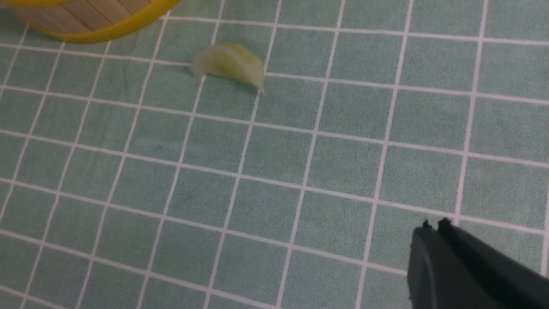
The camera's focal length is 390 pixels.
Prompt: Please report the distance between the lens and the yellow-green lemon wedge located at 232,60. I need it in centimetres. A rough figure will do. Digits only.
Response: 28

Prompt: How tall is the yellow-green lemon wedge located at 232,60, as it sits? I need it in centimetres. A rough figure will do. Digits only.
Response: 3

